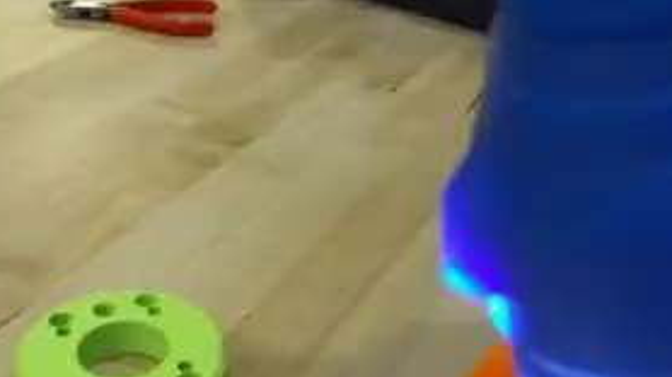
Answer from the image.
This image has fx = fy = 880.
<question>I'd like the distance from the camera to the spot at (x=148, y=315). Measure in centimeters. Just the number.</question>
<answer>40.2</answer>
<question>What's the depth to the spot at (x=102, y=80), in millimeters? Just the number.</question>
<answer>659</answer>
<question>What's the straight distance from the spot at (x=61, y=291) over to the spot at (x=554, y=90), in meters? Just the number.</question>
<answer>0.385</answer>
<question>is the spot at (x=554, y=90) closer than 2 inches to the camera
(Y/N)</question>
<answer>N.</answer>
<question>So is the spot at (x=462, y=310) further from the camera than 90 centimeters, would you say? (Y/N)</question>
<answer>N.</answer>
